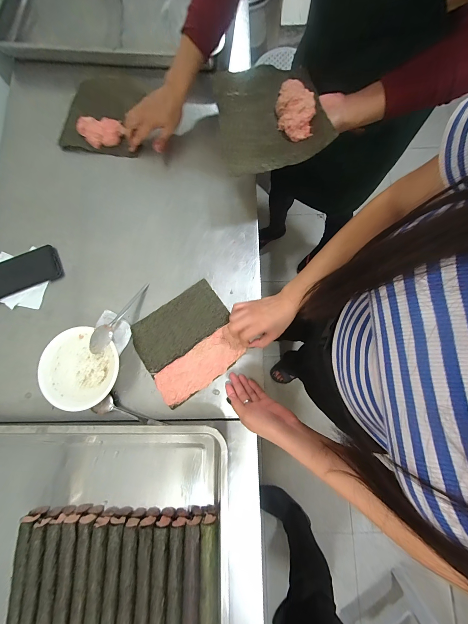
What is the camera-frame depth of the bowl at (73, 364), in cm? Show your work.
Edges: (79, 326), (79, 412)
True size across the view ≈ 16.3 cm
Apparent size = 412 - 326 = 86 px
Focal length ≈ 250 px
Distance from the camera = focal length × true size / apparent size = 250 × 16.3 / 86 = 47.4 cm
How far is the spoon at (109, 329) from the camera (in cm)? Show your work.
Edges: (145, 285), (96, 355)
True size across the view ≈ 16.8 cm
Apparent size = √((145 - 96)² + (355 - 285)²) = 85 px
Distance from the camera = focal length × true size / apparent size = 250 × 16.8 / 85 = 49.4 cm
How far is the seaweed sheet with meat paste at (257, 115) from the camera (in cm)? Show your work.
Edges: (219, 135), (338, 135)
True size across the view ≈ 20.4 cm
Apparent size = 338 - 219 = 119 px
Distance from the camera = focal length × true size / apparent size = 250 × 20.4 / 119 = 42.9 cm
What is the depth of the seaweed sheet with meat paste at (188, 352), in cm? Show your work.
Edges: (145, 368), (229, 311)
True size across the view ≈ 19.9 cm
Apparent size = √((229 - 145)² + (368 - 311)²) = 102 px
Distance from the camera = focal length × true size / apparent size = 250 × 19.9 / 102 = 48.8 cm
